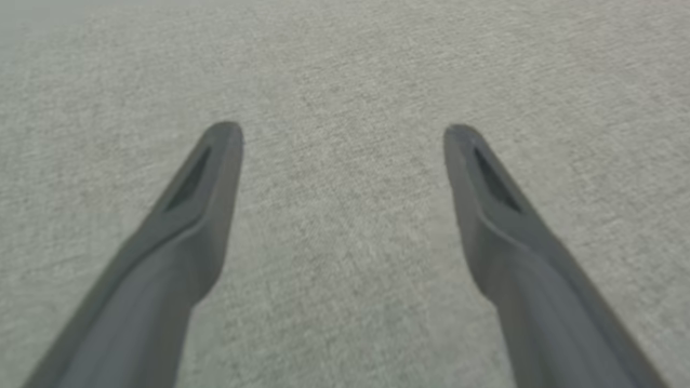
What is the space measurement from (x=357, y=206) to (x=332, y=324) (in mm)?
36

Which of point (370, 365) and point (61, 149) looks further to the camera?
point (61, 149)

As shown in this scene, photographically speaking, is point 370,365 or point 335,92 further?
point 335,92

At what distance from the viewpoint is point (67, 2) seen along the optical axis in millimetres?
510

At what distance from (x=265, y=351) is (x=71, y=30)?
0.195 meters

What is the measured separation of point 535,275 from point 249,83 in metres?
0.149

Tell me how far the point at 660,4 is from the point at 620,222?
0.487ft

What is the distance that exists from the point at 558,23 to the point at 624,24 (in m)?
0.030

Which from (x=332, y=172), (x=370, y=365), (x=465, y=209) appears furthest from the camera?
(x=332, y=172)

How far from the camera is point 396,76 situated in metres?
0.200

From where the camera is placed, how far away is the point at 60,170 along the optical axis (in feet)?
0.565

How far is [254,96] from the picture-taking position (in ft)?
0.634

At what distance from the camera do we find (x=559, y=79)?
195 mm

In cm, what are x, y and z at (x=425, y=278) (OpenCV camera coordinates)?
(2.1, 2.1, 14.1)

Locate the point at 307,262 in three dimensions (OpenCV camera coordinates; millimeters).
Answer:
(-10, 17, 145)

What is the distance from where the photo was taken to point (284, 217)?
15.5 centimetres

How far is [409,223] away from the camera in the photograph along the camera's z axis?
0.152 m

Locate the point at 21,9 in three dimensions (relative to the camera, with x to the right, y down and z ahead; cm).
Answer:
(-31.7, -17.9, 49.9)

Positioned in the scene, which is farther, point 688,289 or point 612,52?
point 612,52

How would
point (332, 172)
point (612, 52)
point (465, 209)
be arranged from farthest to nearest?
point (612, 52) → point (332, 172) → point (465, 209)

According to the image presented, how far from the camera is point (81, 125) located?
0.187m

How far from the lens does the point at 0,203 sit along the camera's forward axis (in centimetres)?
16.4

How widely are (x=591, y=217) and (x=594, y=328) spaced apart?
9.4 centimetres
